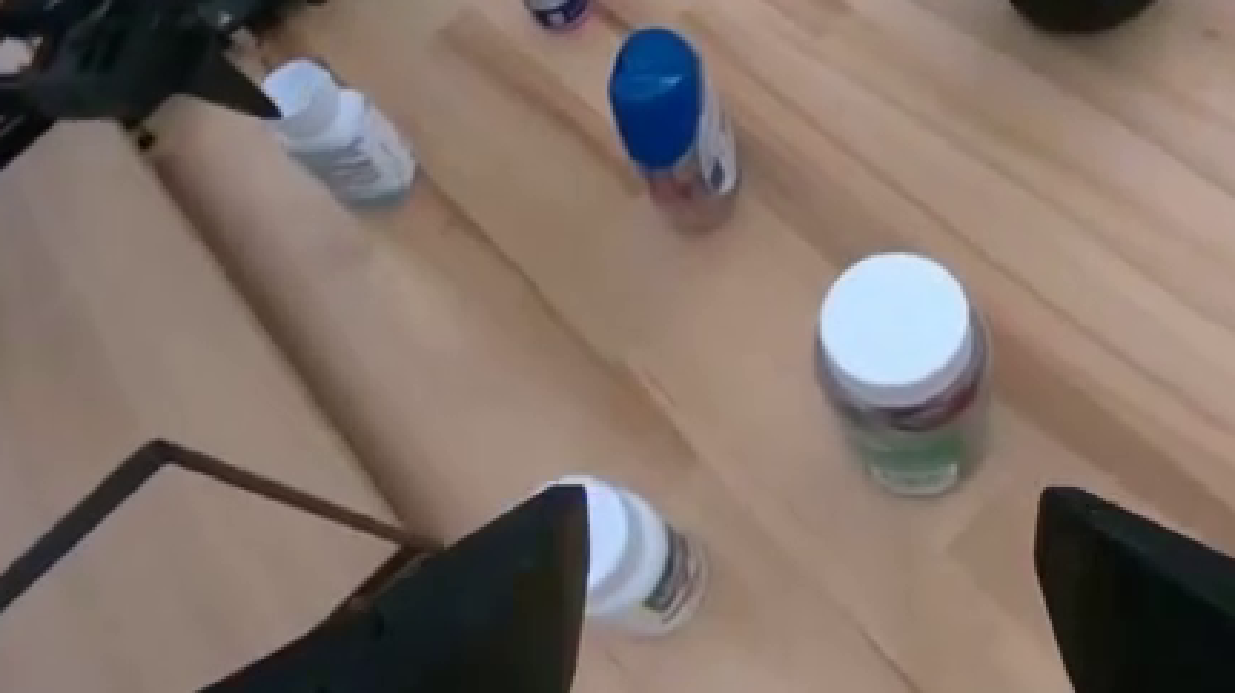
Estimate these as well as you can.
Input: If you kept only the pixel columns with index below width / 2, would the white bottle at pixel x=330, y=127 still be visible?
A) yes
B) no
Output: A)
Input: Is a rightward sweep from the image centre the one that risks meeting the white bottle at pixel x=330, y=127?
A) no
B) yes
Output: A)
